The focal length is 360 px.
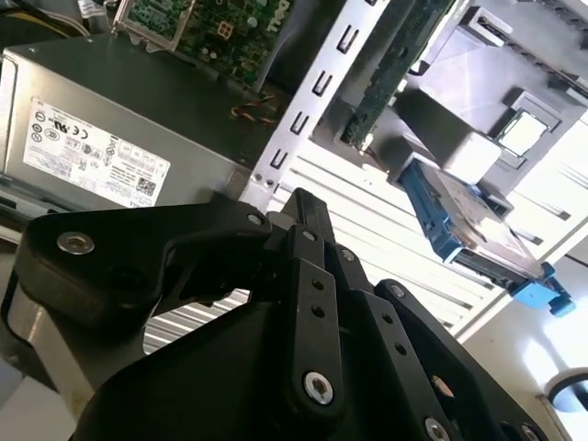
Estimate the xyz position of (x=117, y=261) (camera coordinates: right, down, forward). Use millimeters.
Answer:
(-35, 8, 72)

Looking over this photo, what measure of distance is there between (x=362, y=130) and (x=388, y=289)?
0.650 ft

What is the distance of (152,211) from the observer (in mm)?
91

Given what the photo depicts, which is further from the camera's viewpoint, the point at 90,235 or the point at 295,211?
the point at 295,211

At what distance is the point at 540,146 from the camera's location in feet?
1.17

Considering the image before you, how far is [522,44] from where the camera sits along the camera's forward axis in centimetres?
30.5

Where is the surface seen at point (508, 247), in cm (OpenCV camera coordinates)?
(16.7, 2.2, 28.1)

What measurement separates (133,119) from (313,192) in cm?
22.8

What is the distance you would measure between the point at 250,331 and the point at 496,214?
334 mm

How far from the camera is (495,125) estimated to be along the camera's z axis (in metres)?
0.35

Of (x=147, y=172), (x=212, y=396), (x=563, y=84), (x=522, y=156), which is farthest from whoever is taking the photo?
(x=522, y=156)

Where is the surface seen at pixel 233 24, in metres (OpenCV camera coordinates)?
(-0.049, -0.161, 0.298)

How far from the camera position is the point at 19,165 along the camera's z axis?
214 mm

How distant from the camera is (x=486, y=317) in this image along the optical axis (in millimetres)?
489

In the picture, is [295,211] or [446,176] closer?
[295,211]

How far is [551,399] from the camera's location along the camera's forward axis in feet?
6.42

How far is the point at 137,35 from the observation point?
0.28m

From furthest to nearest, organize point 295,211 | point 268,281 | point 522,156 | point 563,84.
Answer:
point 522,156, point 563,84, point 295,211, point 268,281

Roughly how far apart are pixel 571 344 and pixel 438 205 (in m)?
2.00

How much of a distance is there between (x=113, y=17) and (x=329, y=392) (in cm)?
35.2

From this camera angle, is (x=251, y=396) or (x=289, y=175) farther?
(x=289, y=175)

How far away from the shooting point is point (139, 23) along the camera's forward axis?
0.29m

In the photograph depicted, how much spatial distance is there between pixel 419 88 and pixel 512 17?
0.09 meters
